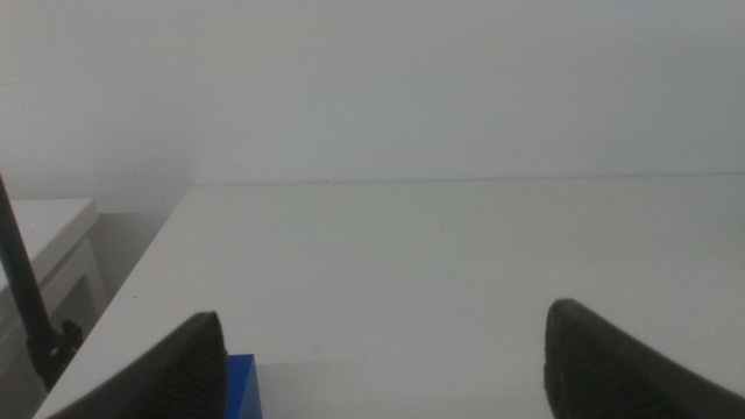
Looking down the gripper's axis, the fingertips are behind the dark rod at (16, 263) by 0.275 m.
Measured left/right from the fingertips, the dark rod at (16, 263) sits 0.284 m left.
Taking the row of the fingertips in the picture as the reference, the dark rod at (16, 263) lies above it.
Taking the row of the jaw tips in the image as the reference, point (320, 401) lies below it.
